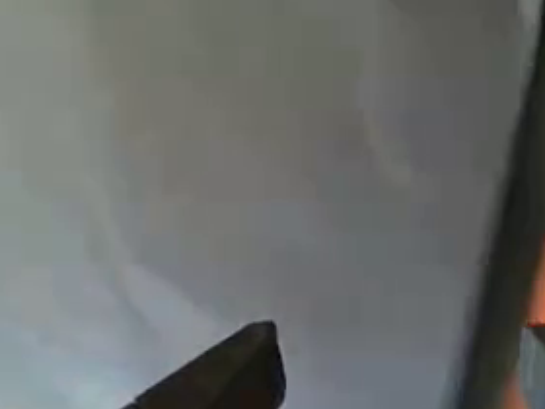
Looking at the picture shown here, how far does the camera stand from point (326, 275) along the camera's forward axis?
15.9 centimetres

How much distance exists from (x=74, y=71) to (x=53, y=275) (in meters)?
0.071

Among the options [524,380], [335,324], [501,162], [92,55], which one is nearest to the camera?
[524,380]

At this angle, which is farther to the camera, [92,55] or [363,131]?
[92,55]

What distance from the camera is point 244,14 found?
16.4cm

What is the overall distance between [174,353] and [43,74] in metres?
0.099

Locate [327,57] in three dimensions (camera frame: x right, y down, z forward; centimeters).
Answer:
(1.4, -3.5, 15.1)

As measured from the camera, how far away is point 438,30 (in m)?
0.134

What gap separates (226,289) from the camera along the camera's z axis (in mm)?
180

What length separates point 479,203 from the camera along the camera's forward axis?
13.3 cm

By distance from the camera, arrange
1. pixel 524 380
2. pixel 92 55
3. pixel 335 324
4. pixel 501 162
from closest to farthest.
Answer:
pixel 524 380
pixel 501 162
pixel 335 324
pixel 92 55

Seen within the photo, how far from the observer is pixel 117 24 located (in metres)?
0.191

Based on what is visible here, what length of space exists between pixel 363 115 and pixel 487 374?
66mm

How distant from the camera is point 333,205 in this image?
155 millimetres

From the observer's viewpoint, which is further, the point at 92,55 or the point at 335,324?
the point at 92,55

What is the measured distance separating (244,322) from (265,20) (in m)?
0.081

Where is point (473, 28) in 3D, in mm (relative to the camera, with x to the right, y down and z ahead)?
(42, -37, 129)

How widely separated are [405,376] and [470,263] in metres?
0.034

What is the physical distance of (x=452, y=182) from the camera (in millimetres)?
136

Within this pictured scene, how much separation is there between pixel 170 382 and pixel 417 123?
0.276 ft

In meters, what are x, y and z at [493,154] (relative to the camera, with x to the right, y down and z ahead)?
(0.047, -0.011, 0.130)

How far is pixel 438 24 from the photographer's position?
134mm

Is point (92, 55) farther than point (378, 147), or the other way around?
point (92, 55)
